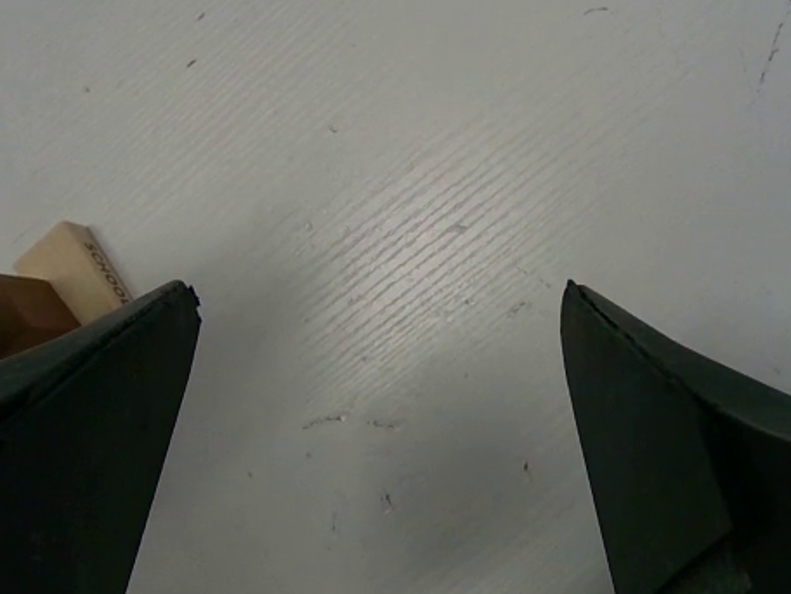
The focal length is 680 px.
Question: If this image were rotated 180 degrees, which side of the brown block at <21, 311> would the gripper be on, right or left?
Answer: left

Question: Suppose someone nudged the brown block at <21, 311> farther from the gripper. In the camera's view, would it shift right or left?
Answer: left

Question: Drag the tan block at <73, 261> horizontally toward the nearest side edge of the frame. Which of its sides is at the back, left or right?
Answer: right

